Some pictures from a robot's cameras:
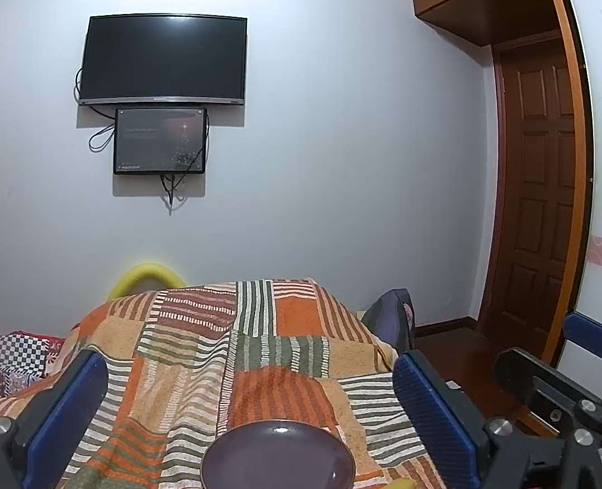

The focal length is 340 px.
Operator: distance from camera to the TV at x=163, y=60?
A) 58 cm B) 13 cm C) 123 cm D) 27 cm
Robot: C
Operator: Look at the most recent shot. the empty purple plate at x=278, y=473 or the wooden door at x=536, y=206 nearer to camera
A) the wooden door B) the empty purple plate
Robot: B
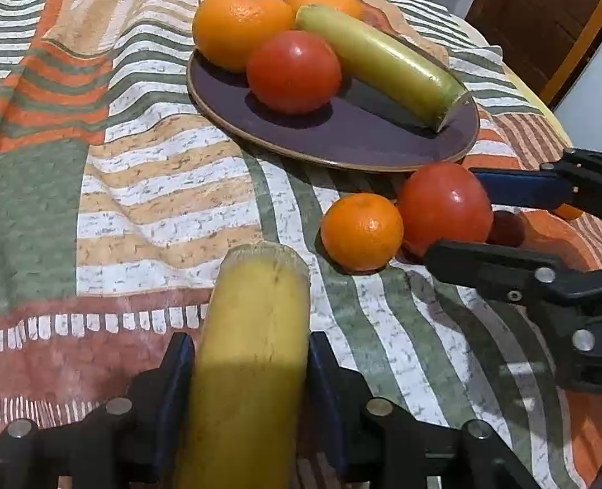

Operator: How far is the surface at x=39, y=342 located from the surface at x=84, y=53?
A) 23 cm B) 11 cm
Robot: A
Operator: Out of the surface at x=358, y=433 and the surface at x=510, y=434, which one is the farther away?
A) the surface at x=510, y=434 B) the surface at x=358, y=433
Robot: A
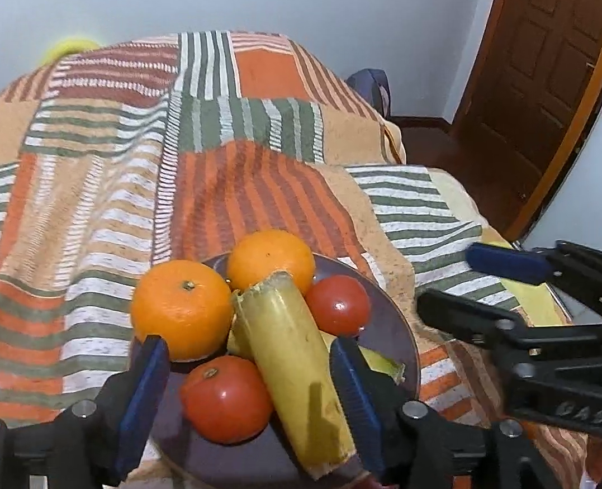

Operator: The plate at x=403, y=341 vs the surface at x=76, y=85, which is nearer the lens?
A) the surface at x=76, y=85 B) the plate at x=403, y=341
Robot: B
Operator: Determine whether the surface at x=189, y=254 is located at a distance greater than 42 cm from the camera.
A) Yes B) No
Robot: B
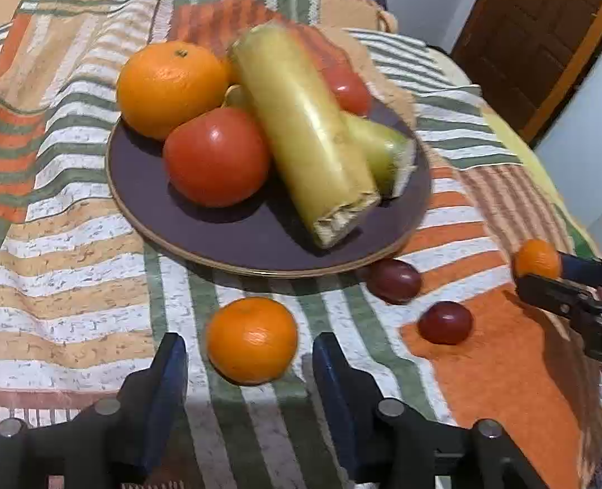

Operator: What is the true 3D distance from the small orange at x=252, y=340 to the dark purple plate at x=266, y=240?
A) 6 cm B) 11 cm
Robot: A
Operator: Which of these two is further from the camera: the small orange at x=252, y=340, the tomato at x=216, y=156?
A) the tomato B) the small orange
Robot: A
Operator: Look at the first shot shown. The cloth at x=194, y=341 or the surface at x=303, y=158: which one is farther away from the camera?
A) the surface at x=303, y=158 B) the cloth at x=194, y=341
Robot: A
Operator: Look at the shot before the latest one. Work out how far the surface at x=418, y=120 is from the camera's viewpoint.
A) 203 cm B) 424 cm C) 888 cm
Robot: A
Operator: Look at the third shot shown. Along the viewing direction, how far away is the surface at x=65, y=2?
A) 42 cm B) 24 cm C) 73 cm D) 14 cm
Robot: C
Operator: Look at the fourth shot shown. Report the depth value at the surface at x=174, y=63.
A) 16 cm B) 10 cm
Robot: A
